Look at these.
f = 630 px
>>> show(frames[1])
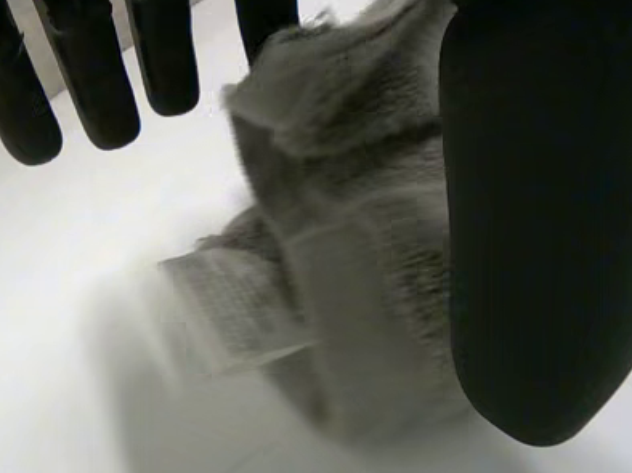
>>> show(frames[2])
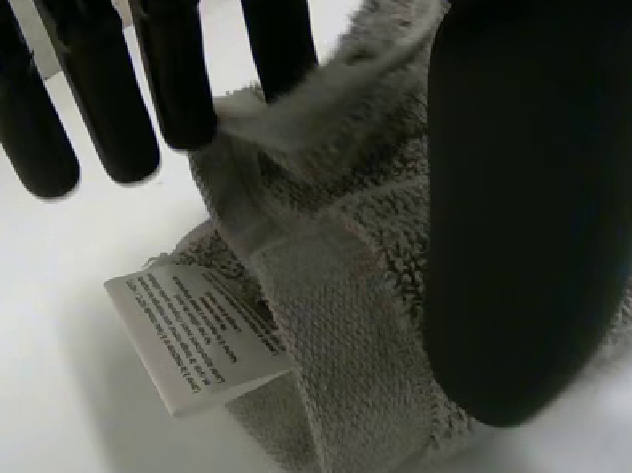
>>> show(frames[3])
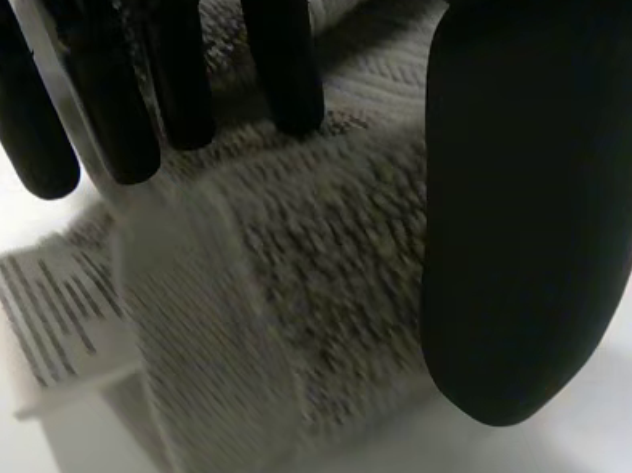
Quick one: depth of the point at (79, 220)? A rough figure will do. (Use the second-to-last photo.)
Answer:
31 cm
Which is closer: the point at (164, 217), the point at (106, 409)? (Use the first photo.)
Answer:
the point at (106, 409)
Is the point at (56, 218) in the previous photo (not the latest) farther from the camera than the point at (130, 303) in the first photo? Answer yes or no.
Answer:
yes
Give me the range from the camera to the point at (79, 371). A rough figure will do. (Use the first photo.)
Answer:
24 cm
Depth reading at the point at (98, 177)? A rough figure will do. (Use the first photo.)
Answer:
39 cm
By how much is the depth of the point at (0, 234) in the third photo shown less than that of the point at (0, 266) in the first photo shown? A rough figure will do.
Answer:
10 cm
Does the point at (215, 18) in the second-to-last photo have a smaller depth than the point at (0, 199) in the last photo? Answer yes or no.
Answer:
no
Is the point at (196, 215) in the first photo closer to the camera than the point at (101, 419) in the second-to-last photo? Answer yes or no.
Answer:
no
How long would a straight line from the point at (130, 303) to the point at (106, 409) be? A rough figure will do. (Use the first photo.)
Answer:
6 cm
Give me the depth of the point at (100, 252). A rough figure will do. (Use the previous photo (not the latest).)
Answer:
27 cm
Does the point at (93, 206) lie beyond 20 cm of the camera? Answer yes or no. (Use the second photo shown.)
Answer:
yes
